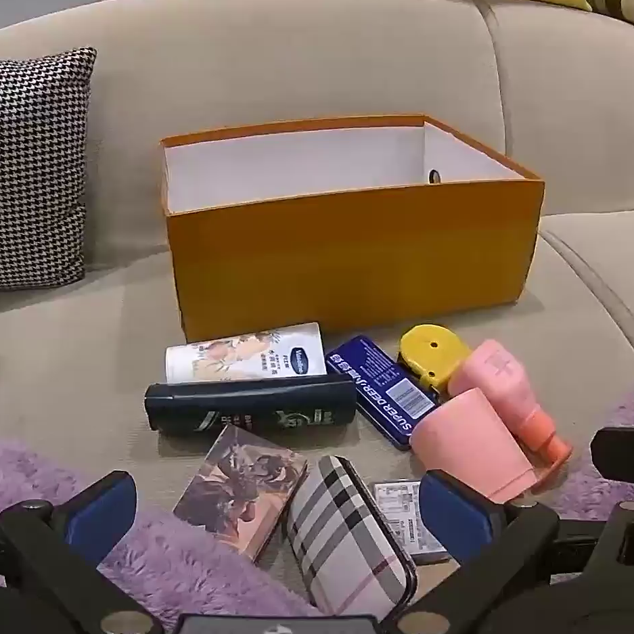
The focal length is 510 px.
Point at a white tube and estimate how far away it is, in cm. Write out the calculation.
Location: (245, 353)
Opposite edges: (165, 362), (323, 348)
Size in the image = √((323 − 165)² + (362 − 348)²) = 159 px
True size ≈ 11.5 cm
Depth = focal length × true size ÷ size in the image = 510 × 11.5 ÷ 159 = 36.9 cm
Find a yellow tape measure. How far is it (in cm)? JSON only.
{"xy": [430, 351], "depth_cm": 35.8}
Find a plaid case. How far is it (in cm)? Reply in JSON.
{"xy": [346, 534], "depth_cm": 23.7}
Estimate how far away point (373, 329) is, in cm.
40.3
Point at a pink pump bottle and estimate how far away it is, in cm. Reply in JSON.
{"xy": [511, 393], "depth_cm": 30.4}
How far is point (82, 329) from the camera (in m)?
0.42
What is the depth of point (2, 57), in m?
0.37
